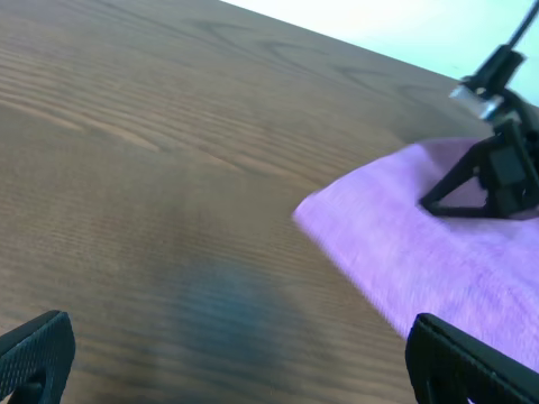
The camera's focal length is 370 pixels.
Q1. Report the distance the cloth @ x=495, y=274 lies ahead of the fingertips along the gripper's heading. (Unit: cm) Tell me briefly.
A1. 18.2 cm from the fingertips.

Q2. Determine whether the cloth is positioned to the right of the gripper in the frame.
A2. Yes.

